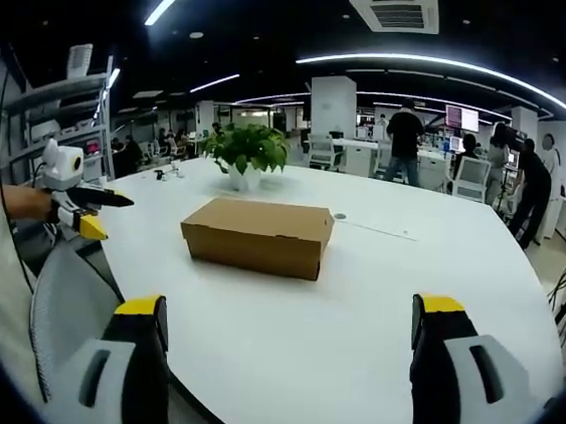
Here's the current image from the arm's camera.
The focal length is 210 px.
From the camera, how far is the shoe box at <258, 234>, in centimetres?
Around 37.8 cm.
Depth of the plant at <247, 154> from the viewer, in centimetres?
80.9 cm, roughly.
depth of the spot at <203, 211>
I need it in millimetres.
About 471 mm from the camera.
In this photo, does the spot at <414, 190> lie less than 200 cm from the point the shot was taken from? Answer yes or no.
yes
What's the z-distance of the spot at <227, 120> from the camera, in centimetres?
Its depth is about 563.1 cm.
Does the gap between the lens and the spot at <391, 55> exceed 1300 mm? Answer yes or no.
yes
